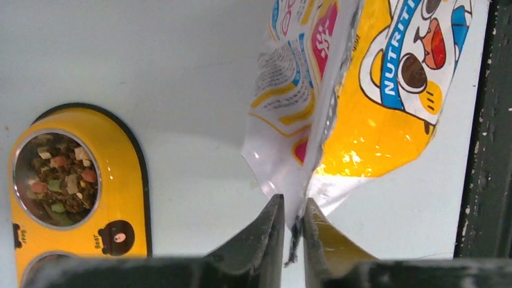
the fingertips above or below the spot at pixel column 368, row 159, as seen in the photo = below
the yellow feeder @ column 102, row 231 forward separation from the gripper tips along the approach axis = 10.5cm
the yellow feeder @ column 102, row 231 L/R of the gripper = left
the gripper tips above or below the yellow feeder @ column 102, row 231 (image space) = above
